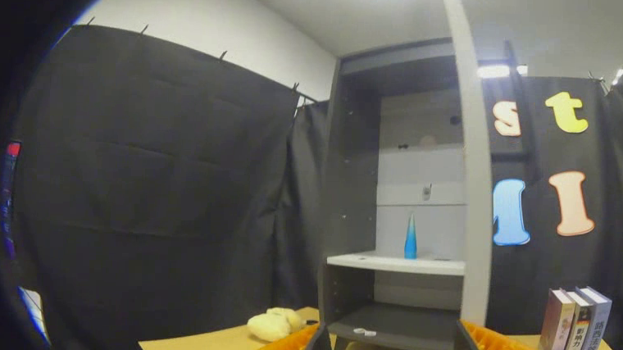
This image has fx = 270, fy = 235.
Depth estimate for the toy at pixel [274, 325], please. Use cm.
About 67 centimetres.
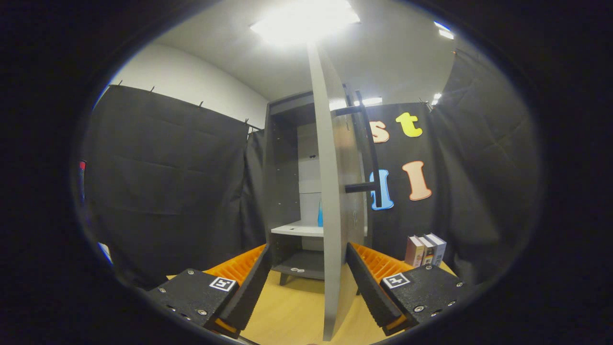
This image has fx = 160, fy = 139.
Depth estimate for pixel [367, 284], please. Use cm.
About 8 centimetres.
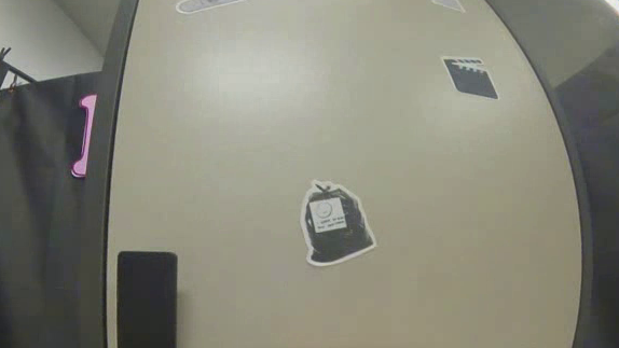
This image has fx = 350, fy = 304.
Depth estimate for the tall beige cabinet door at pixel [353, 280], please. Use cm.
About 19 centimetres.
